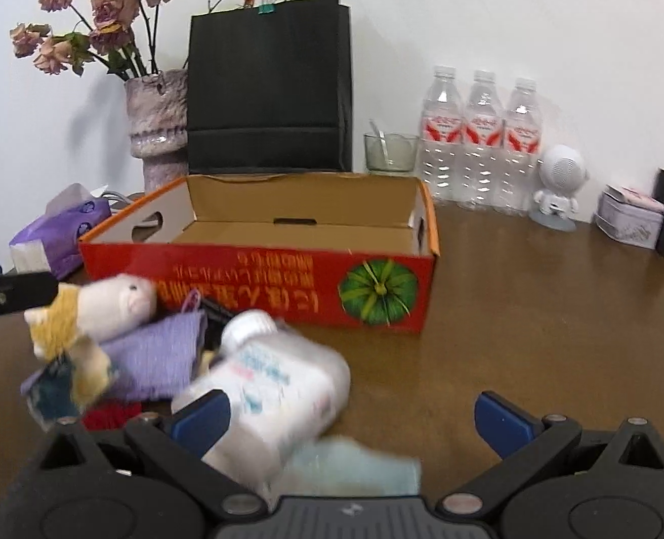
depth of the surface at <572, 84>	0.466 meters
the surface at <443, 77> distance to camera	0.498 meters
camera proximity the surface at <401, 346> vs the surface at <471, 261>	the surface at <401, 346>
sensor-to-surface at <215, 408> distance	0.115 meters
the surface at <290, 42> → the surface at <471, 261> length	0.386 meters
